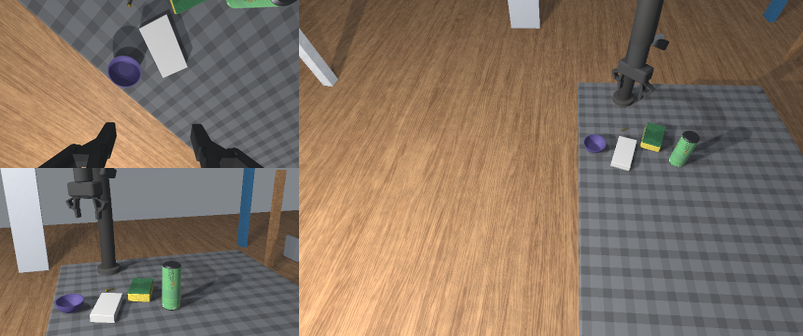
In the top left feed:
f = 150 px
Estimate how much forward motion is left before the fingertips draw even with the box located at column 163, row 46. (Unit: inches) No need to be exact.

The fingertips would come level with the box located at column 163, row 46 after a forward move of 10 inches.

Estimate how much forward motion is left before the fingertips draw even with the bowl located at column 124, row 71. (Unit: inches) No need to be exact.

The fingertips would come level with the bowl located at column 124, row 71 after a forward move of 10 inches.

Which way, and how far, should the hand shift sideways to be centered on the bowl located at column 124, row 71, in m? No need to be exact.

For the fingers to line up with the bowl located at column 124, row 71, the hand should shift 0.08 meters to the left.

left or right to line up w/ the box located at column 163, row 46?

The lateral correction needed for the box located at column 163, row 46 is to the right.

